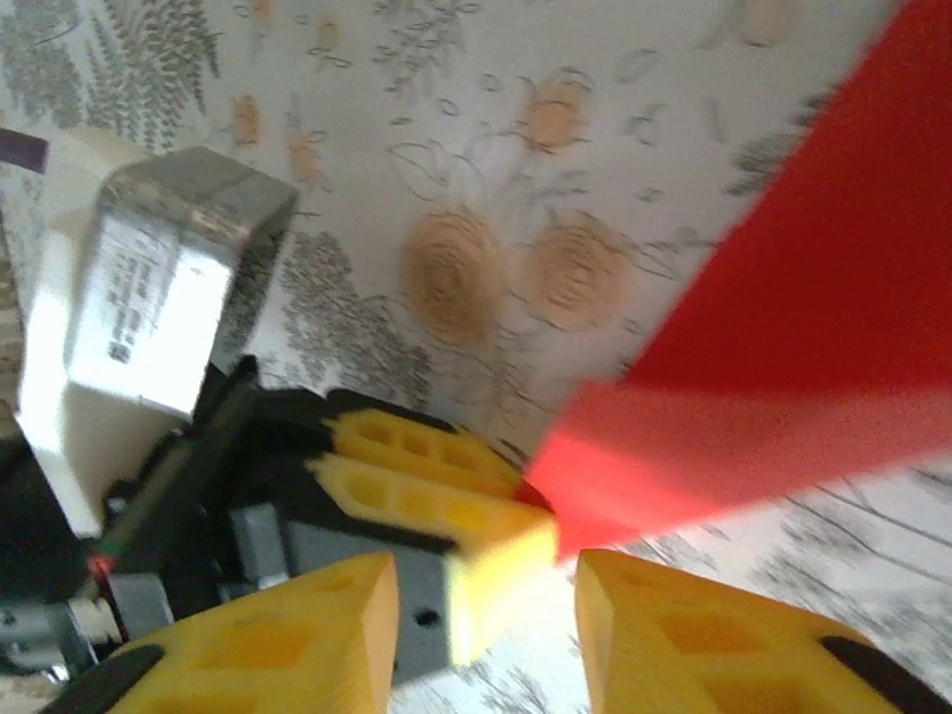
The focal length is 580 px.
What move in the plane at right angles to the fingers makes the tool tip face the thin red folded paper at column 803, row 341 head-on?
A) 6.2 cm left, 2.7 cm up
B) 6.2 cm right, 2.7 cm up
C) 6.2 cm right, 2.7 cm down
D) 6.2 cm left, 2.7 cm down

B) 6.2 cm right, 2.7 cm up

